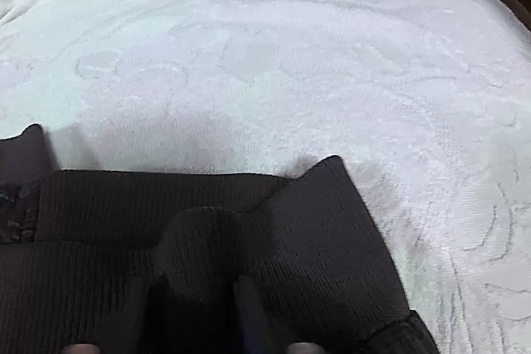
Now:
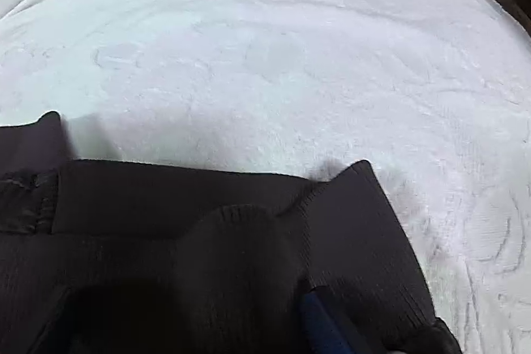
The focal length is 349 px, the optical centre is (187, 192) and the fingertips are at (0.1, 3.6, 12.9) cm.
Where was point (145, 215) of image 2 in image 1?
[122, 221]
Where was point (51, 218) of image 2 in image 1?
[34, 228]
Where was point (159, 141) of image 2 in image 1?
[138, 147]
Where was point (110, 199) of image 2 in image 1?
[89, 207]
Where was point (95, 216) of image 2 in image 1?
[76, 224]
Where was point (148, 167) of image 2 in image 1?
[123, 175]
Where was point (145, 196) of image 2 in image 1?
[123, 203]
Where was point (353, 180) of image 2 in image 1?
[323, 175]
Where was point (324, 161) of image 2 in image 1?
[298, 158]
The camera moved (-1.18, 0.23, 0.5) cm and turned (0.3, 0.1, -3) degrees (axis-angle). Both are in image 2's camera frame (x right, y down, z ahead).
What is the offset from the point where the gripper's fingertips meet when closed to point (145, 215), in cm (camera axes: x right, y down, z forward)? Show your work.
In image 1: (122, 221)
Lens distortion: small
Corrected for the turn = (122, 221) rotated by (-0.3, -0.1, 3) degrees = (120, 219)
Disparity in x = 120 − 145 = -25 px
Pixels from centre = 120 − 187 = -67 px
Depth = (focal length × move right − pixels from centre × move ahead) / disparity = (349 × (-1.18) − (-67) × 0.5) / (-25) = (-411.82 − (-33.5)) / (-25) = -378.32 / (-25) = 15.1 cm
Right of the camera = (x − centre x) × depth / focal length = (145 − 187) × 15.1 / 349 = -1.8 cm
Down from the camera = (y − centre y) × depth / focal length = (215 − 192) × 15.1 / 349 = 1.0 cm
Offset = (right, down, depth) − fingertips = (-1.8, 1.0, 15.1) − (0.1, 3.6, 12.9) = (-1.9, -2.6, 2.2) cm
Would closing now pinch that exact spot? no
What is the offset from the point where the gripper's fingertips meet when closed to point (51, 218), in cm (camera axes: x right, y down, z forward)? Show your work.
In image 1: (34, 228)
Lens distortion: too large to triangulate
Depth by eye ≈ 15.0 cm
Right of the camera ≈ -6.2 cm
Down from the camera ≈ 1.2 cm
Offset = (right, down, depth) − fingertips = (-6.2, 1.2, 15.0) − (0.1, 3.6, 12.9) = (-6.3, -2.4, 2.1) cm
Would closing now pinch that exact spot? no
